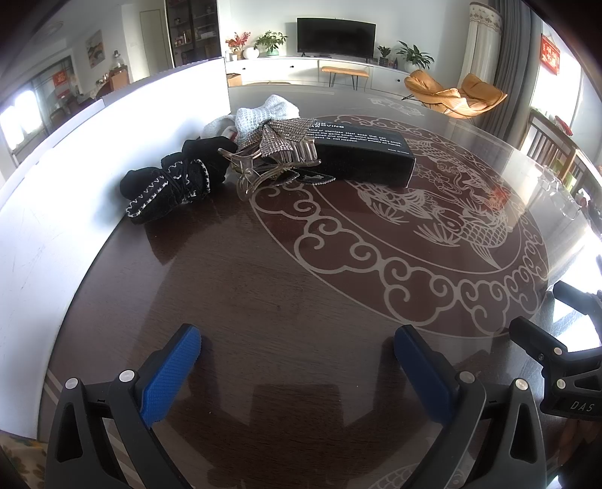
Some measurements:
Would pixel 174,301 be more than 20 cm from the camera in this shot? No.
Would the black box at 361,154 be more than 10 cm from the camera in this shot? Yes.
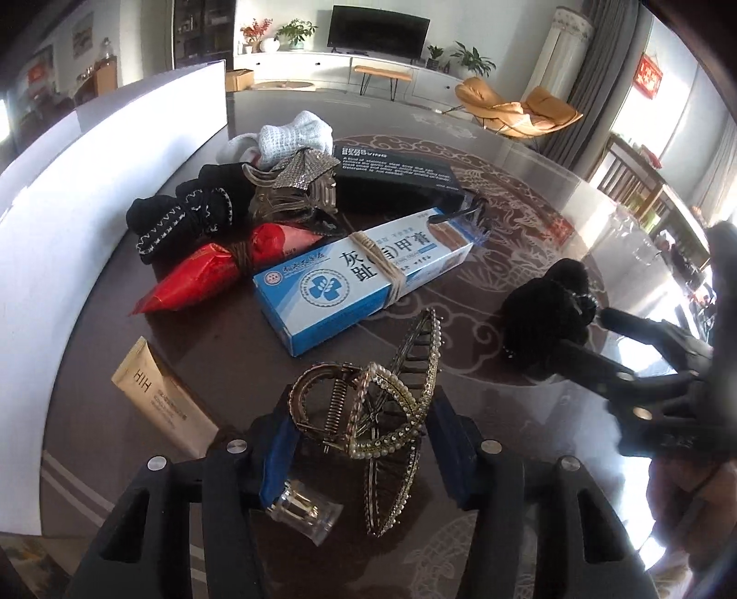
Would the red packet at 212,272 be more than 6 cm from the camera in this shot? Yes.
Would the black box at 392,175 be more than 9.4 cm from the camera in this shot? Yes.
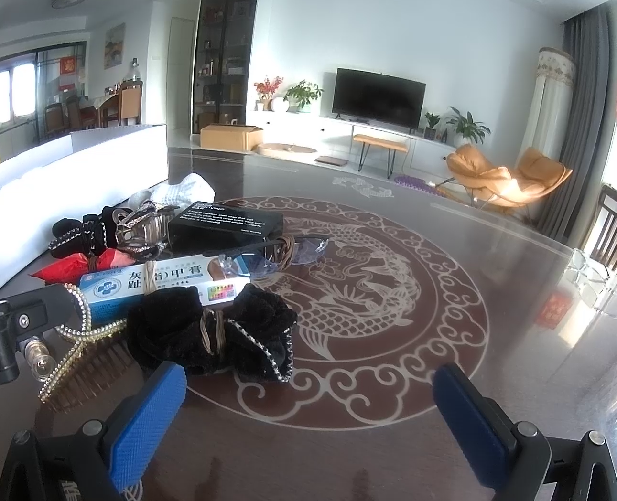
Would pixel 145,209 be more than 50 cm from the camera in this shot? No.
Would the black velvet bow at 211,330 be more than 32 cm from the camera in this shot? No.
